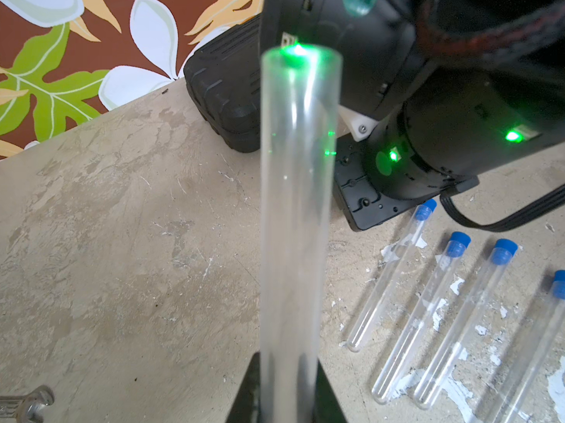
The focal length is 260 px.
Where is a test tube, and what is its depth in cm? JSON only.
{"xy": [428, 388], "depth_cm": 20.8}
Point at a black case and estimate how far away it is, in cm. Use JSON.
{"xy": [222, 68], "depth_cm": 30.6}
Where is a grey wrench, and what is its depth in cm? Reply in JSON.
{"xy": [21, 409], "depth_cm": 22.8}
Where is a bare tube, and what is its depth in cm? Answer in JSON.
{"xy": [389, 282], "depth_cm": 24.6}
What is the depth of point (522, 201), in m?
0.269
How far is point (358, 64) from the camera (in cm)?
9.2
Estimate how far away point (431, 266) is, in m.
0.250
